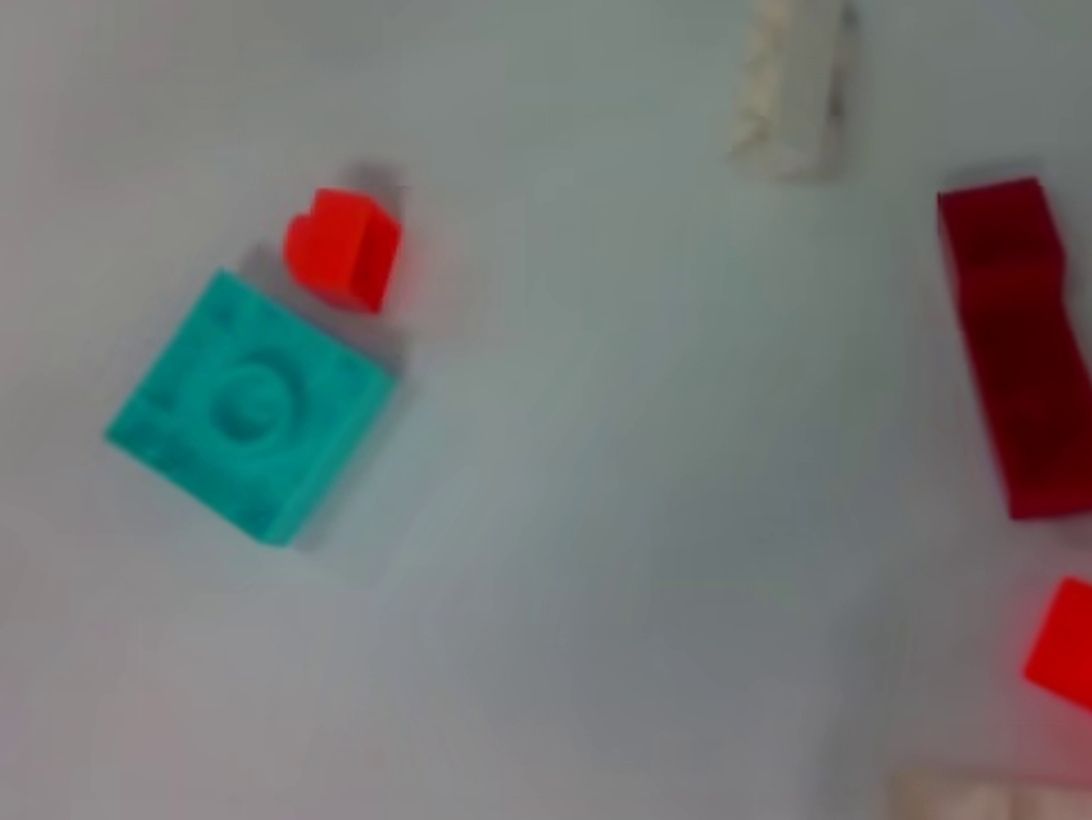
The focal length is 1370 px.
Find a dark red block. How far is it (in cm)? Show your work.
Position in the image: (1029, 345)
Endpoints: (984, 183), (1070, 515)
Apparent size = sqrt((1070 - 984)^2 + (515 - 183)^2) = 343 px
Actual size: about 5.1 cm
Distance from the camera = focal length * actual size / apparent size = 1370 * 5.1 / 343 = 20.4 cm
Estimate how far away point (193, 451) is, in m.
0.212
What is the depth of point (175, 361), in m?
0.215
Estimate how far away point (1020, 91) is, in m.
0.220
